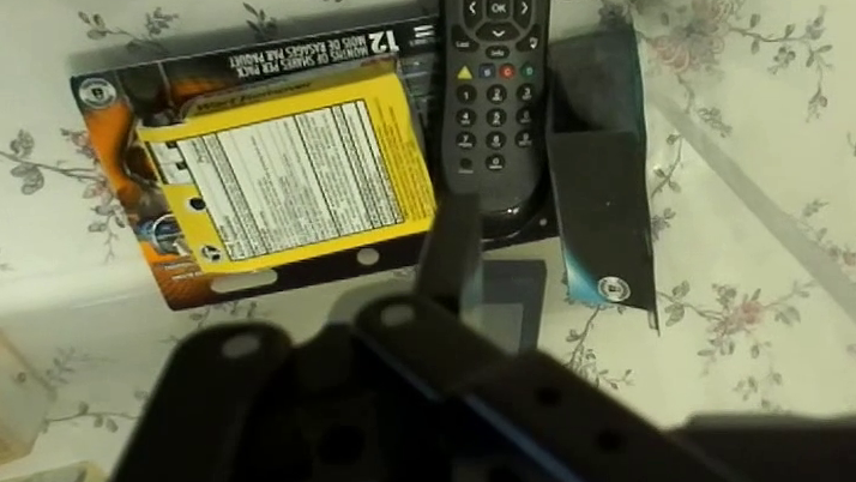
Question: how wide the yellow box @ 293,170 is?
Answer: 11.0 centimetres

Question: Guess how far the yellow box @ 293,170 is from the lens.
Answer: 37.7 centimetres

